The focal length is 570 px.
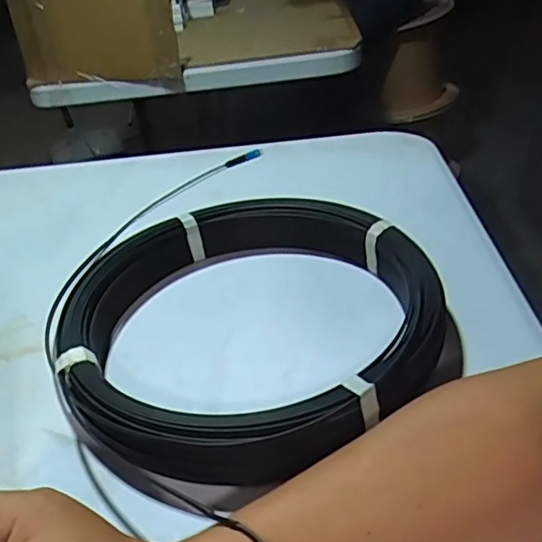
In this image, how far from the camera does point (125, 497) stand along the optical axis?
1.176 ft

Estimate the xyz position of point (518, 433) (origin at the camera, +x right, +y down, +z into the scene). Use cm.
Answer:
(11.9, 7.8, 27.6)

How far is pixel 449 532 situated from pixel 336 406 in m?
0.097

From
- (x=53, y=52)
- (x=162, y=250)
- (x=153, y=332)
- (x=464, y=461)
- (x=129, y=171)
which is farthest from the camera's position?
(x=53, y=52)

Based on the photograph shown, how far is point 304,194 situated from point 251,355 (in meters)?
0.347

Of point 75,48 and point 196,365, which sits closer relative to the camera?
point 196,365

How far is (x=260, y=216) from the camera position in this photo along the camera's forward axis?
559 millimetres

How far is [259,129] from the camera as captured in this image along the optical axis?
1328mm

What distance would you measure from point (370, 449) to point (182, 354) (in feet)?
0.704

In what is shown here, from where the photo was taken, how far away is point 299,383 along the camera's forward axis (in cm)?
42.9

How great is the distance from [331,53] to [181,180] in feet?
1.768

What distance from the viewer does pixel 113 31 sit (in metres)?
1.051

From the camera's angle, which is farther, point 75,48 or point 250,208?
point 75,48

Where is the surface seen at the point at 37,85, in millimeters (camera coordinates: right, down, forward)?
(-466, -371, 1129)

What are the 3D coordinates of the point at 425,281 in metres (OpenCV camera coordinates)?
(0.118, 0.008, 0.438)

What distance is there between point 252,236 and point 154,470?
26.7cm

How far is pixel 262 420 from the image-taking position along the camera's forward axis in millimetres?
341

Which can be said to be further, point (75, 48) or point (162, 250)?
point (75, 48)

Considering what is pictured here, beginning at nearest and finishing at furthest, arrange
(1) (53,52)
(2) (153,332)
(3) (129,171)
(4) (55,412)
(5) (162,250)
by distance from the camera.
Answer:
(4) (55,412) < (2) (153,332) < (5) (162,250) < (3) (129,171) < (1) (53,52)

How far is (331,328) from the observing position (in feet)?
1.561

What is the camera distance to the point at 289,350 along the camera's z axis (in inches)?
18.00

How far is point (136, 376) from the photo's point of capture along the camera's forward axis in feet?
1.471

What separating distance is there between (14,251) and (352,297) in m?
0.387
